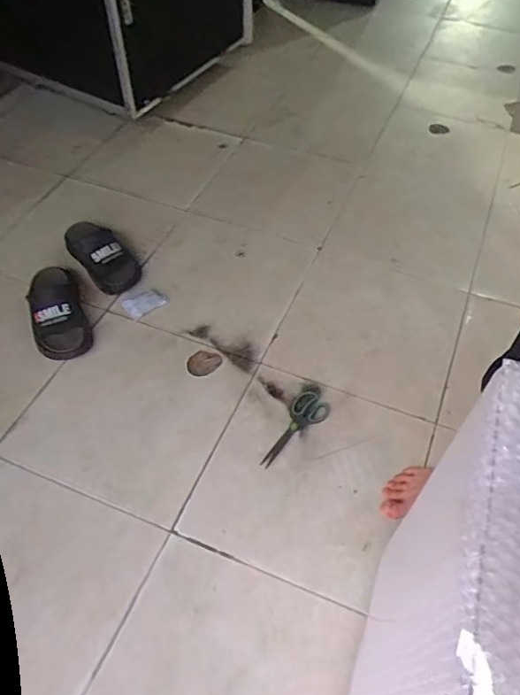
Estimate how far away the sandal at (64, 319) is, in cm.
114.3
